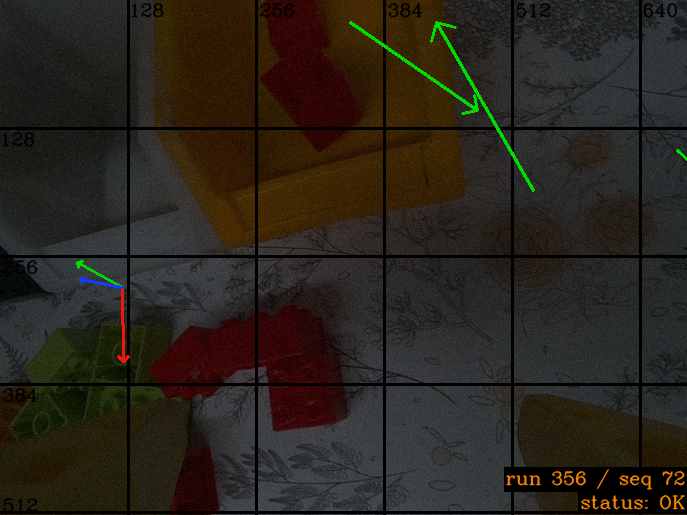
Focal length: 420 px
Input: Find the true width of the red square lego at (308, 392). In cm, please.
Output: Best guess: 3.5 cm.
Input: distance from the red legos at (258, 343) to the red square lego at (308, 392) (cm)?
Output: About 3.2 cm.
